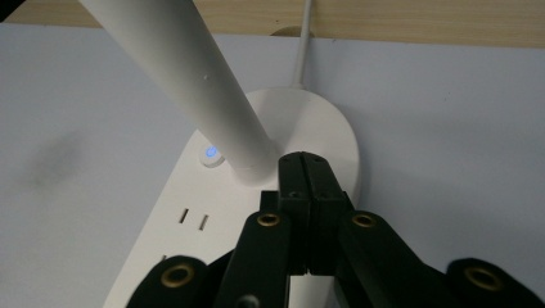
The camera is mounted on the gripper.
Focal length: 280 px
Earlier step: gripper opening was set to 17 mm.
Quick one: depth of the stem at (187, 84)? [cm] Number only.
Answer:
8.0
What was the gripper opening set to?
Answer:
The gripper opening was set to 17 mm.
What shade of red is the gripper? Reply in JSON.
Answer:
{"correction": "The gripper isn't red", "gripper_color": "black"}
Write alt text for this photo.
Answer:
A black robot gripper hovers over a white device with a thick pole and a glowing button.
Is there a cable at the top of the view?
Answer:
Yes, a thin cable runs up from the rounded base towards the top edge.
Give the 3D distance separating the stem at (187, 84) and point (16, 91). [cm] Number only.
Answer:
37.6
